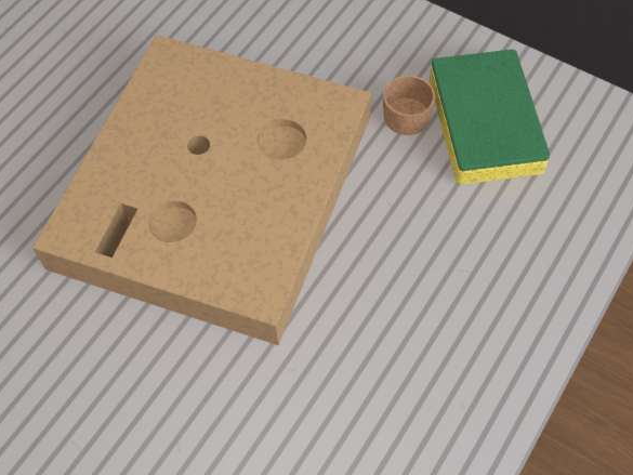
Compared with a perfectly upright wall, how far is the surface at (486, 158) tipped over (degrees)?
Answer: 88
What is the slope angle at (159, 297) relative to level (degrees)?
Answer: 90
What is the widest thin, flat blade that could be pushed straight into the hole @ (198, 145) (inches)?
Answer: 0.7
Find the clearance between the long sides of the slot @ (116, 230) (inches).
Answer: 0.5
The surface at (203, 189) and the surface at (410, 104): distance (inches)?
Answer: 7.6
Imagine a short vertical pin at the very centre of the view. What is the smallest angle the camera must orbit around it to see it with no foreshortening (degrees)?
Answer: 61
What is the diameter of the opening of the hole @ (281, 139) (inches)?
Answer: 1.5
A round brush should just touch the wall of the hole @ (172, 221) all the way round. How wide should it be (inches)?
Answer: 1.4
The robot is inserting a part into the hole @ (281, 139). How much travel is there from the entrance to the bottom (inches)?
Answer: 0.3
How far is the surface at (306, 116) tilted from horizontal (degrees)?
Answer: 0
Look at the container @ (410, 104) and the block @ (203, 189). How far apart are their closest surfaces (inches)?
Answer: 0.4
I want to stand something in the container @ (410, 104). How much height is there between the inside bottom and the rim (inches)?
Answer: 1.0
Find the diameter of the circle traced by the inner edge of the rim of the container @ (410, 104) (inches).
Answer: 1.5
